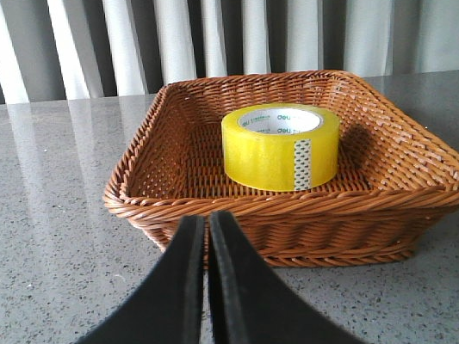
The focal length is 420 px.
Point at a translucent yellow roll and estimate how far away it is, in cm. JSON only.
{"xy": [279, 145], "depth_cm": 35.0}
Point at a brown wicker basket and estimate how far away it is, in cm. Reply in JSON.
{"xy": [400, 180], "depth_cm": 33.7}
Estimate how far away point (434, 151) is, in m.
0.310
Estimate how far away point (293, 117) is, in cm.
42.8
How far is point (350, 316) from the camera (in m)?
0.256
